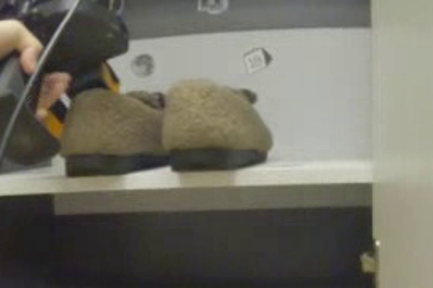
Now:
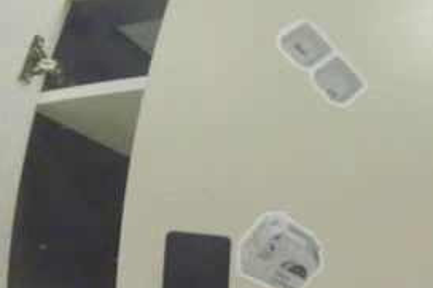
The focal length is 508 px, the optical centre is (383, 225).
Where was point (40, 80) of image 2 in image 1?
out of view
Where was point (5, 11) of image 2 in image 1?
out of view
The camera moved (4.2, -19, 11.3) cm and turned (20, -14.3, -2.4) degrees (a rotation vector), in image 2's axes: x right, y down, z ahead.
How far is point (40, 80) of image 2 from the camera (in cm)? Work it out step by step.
Same point in image 1: out of view, so can't triangulate
Estimated depth ~ 45.1 cm
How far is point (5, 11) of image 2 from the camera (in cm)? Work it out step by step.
Same point in image 1: out of view, so can't triangulate
Estimated depth ~ 36.9 cm
